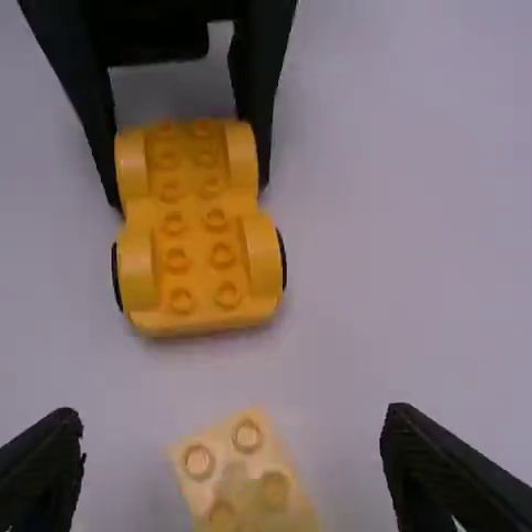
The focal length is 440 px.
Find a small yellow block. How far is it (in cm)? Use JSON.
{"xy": [237, 479], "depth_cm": 13.0}
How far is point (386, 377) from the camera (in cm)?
16.3
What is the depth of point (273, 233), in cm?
15.8
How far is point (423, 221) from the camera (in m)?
0.197
